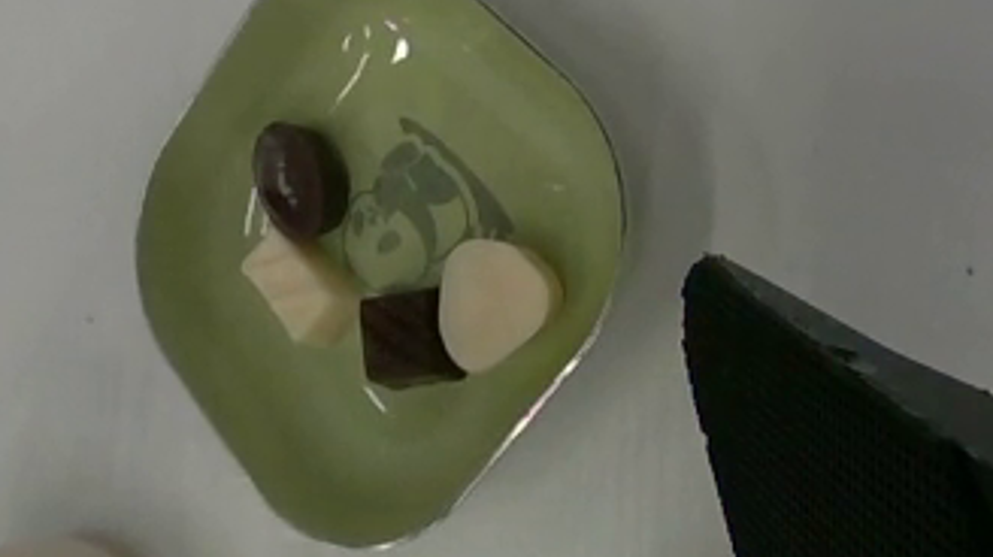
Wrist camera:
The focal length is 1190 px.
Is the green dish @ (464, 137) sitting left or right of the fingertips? Right.
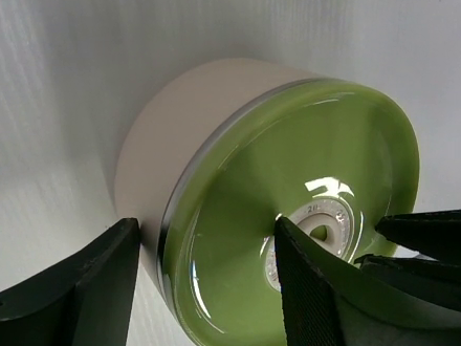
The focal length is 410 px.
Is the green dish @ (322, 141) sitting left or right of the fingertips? Right.
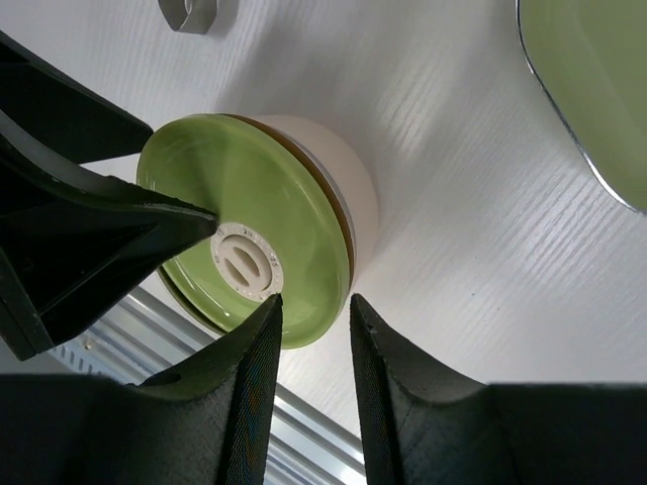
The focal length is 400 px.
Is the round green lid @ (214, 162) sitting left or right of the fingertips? Left.
